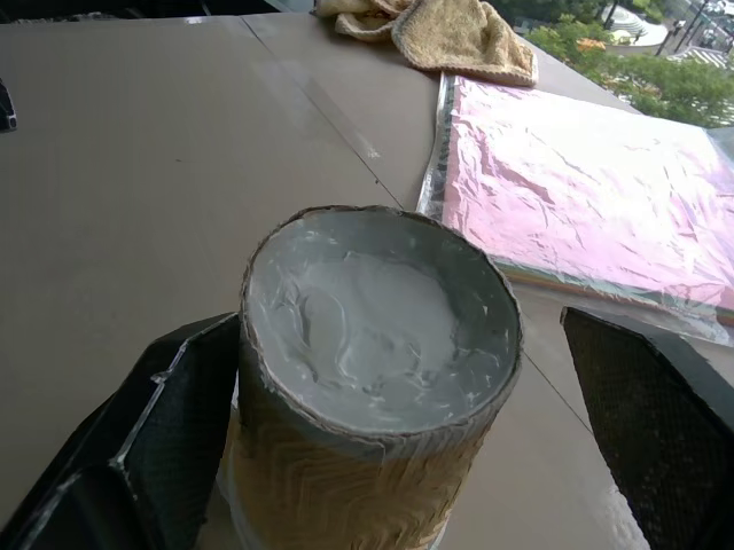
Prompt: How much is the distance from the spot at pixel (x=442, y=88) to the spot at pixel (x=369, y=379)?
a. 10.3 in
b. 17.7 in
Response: b. 17.7 in

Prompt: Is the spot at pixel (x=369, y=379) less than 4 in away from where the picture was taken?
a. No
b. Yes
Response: b. Yes

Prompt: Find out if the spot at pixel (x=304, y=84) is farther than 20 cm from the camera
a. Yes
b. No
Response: a. Yes

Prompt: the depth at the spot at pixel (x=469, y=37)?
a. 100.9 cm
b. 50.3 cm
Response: b. 50.3 cm

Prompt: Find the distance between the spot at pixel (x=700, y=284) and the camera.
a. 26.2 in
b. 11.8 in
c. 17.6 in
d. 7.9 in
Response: b. 11.8 in

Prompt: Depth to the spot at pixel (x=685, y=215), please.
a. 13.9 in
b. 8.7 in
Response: a. 13.9 in

